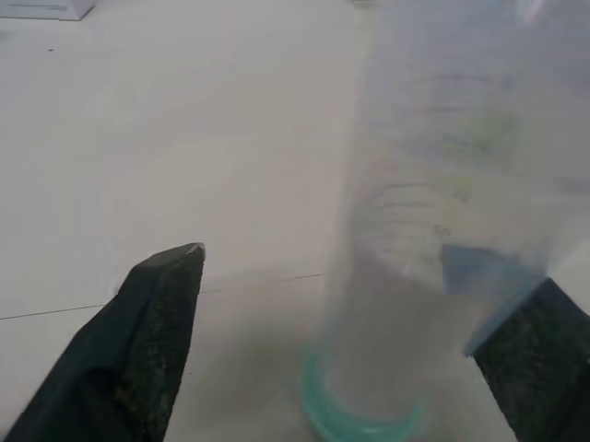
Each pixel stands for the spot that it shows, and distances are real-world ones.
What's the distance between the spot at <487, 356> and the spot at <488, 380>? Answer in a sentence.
The spot at <487, 356> and the spot at <488, 380> are 0.2 in apart.
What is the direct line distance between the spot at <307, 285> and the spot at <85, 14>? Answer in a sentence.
The estimated distance from the spot at <85, 14> to the spot at <307, 285> is 13.1 in.
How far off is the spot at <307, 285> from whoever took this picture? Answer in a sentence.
The spot at <307, 285> has a depth from the camera of 5.3 in.
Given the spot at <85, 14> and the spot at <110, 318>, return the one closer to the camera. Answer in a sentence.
Of the two, the spot at <85, 14> and the spot at <110, 318>, the one nearest the camera is the spot at <110, 318>.
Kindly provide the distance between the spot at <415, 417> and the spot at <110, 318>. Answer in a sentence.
The direct distance between the spot at <415, 417> and the spot at <110, 318> works out to 3.0 in.
